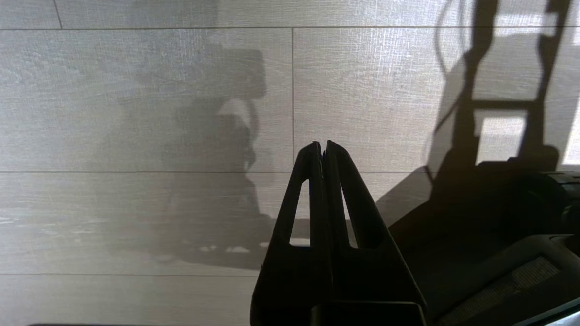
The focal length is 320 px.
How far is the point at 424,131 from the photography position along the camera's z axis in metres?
0.429

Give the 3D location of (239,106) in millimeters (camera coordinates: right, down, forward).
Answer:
(-66, -74, 424)

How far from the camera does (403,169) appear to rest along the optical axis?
452 mm

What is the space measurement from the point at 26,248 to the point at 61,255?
57 mm

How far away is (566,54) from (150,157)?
21.69 inches

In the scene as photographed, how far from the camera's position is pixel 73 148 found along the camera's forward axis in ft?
1.502

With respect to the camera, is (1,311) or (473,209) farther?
(1,311)

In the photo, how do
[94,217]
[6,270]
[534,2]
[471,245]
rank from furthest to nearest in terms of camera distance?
[6,270] → [94,217] → [471,245] → [534,2]

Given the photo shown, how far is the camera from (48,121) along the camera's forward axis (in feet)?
1.454

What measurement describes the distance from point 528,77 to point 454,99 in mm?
92

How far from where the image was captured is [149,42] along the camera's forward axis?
15.59 inches

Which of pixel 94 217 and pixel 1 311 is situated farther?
pixel 1 311

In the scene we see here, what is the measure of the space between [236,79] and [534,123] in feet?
1.296

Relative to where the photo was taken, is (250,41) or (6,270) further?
(6,270)

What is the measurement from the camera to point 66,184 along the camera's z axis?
1.584 ft

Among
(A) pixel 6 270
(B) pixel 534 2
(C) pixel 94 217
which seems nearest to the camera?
(B) pixel 534 2

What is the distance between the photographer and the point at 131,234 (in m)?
0.515

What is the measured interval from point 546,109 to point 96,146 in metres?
0.609

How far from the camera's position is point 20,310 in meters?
0.604

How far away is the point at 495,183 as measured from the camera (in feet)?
1.495

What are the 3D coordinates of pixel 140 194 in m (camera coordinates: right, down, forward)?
(-0.223, 0.047, 0.483)

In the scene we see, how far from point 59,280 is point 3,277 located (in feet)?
0.333

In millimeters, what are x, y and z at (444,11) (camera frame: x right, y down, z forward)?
(179, -176, 370)
